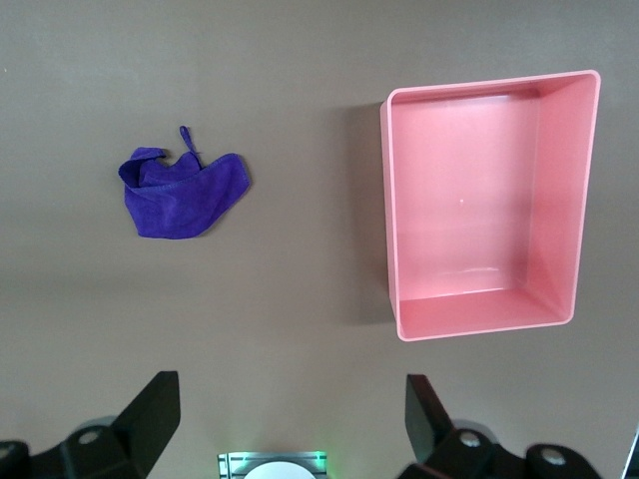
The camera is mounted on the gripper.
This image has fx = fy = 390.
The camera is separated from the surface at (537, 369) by 66.1cm.
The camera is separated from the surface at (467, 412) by 68.4cm.
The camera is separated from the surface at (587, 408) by 69.0cm.
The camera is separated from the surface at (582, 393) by 67.9cm.
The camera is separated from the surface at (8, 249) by 56.6cm.
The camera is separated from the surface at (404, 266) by 58.9cm.
